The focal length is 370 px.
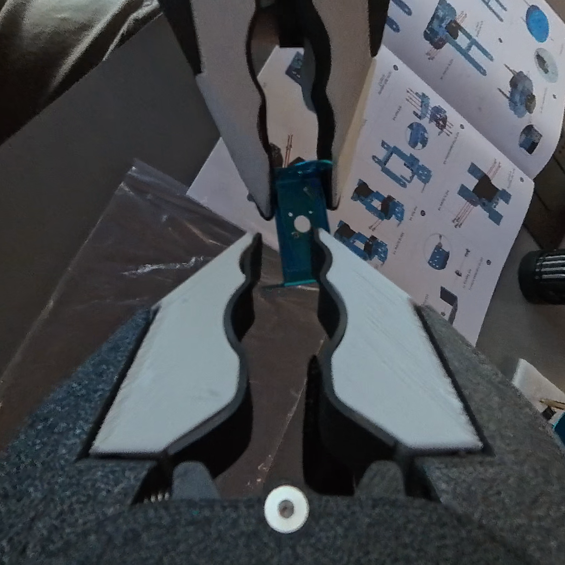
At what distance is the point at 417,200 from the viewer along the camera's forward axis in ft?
1.07

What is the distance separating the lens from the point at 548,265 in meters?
0.35

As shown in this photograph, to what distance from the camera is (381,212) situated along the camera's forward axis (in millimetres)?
312

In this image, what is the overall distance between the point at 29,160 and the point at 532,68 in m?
0.47

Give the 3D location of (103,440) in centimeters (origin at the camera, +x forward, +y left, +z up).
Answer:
(6.6, 3.1, -2.7)

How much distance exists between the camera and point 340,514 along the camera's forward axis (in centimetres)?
5.2

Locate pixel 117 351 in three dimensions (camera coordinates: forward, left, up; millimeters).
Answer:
(83, 36, -15)

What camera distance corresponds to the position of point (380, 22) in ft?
0.48

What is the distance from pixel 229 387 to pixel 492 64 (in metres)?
0.42

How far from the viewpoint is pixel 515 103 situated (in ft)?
1.18

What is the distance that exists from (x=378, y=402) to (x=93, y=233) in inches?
8.52

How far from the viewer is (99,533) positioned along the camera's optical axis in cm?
5.1

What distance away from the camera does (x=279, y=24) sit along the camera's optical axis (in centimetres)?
17.1

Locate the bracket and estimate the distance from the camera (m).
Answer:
[298, 249], 0.168 m

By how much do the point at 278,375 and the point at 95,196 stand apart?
0.559 ft
